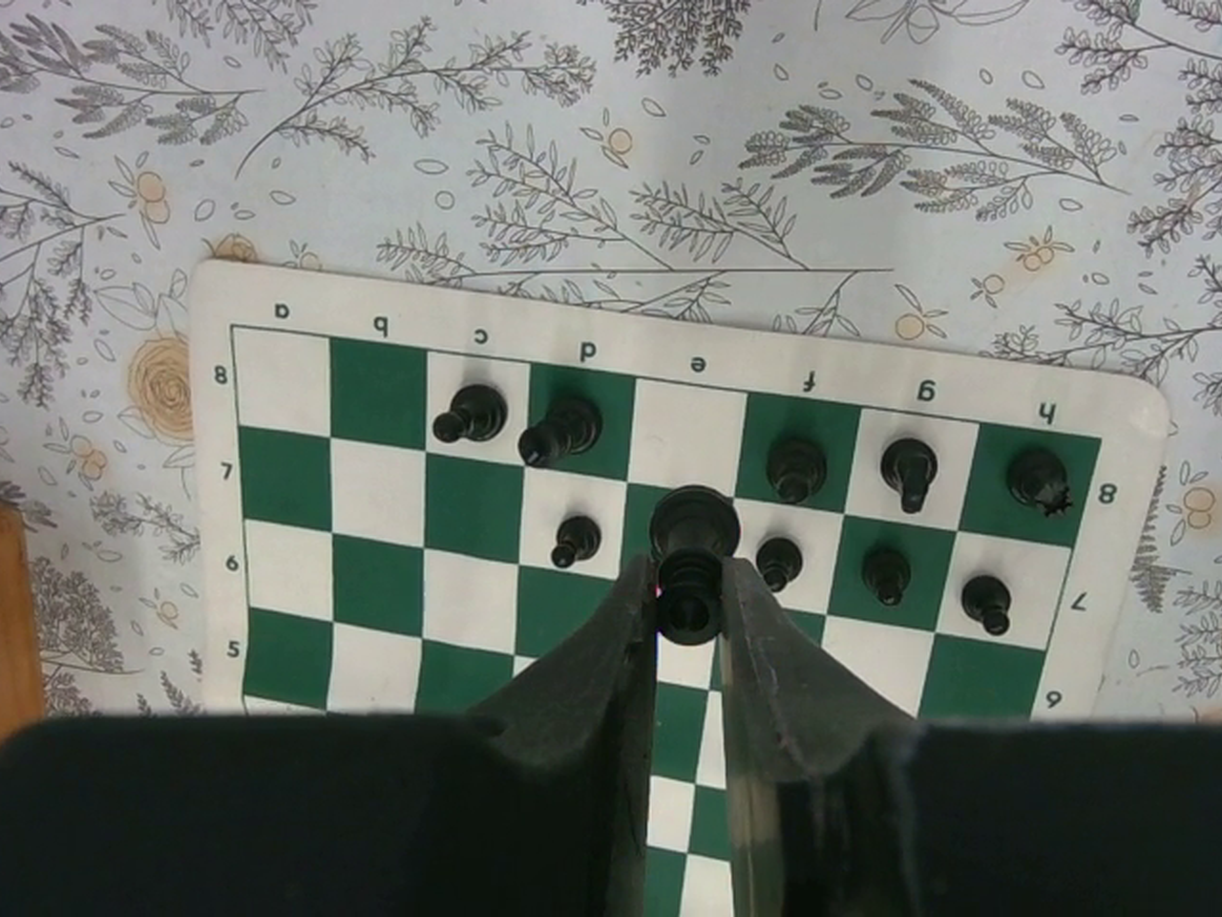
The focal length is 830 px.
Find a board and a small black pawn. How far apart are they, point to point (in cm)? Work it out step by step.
Board: at (388, 593), depth ≈ 31.1 cm
Small black pawn: at (984, 597), depth ≈ 27.0 cm
Offset across the image ≈ 21.0 cm
Depth offset = 31.1 - 27.0 = 4.1 cm
Total distance = sqrt(offset across the image^2 + depth offset^2) = sqrt(21.0^2 + 4.1^2) = 21.4 cm
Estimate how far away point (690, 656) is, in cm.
29.8
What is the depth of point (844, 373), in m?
0.264
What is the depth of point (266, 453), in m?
0.304
